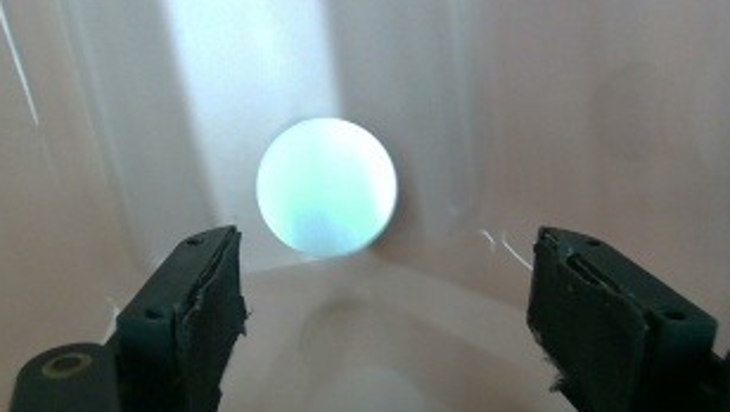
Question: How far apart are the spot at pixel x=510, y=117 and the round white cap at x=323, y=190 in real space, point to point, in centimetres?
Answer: 9.9 cm.

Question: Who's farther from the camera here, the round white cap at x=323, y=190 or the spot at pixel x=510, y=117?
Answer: The spot at pixel x=510, y=117.

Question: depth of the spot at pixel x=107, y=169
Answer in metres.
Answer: 0.187 m.

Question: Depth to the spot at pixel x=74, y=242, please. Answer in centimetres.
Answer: 19.0 cm.

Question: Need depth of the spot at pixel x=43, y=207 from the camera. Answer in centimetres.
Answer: 18.6 cm.

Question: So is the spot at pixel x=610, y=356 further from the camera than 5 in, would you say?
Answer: No.

